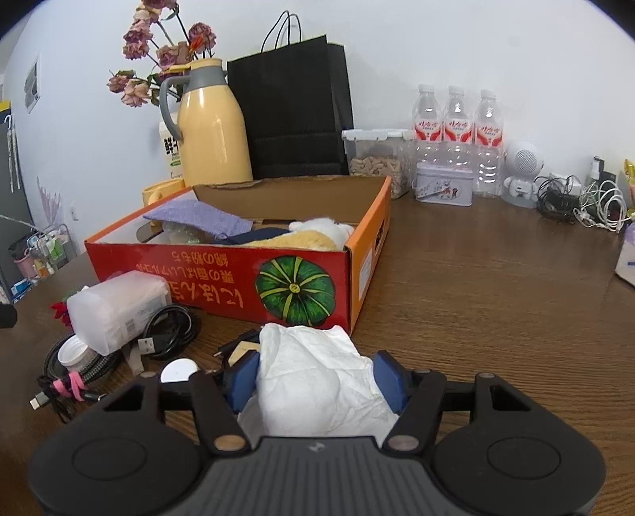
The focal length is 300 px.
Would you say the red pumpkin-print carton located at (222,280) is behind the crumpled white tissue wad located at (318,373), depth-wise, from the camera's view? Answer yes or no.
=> Yes.
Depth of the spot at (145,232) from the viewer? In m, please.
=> 0.368 m.
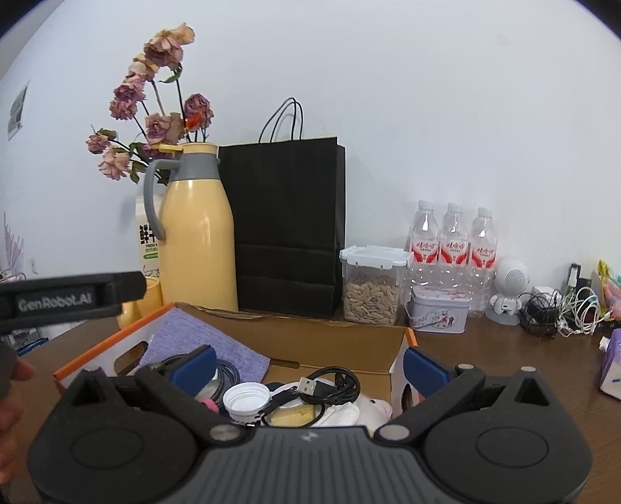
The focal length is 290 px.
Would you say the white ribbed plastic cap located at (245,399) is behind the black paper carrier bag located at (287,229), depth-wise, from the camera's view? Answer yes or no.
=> No.
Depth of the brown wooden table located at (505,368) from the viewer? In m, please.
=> 0.346 m.
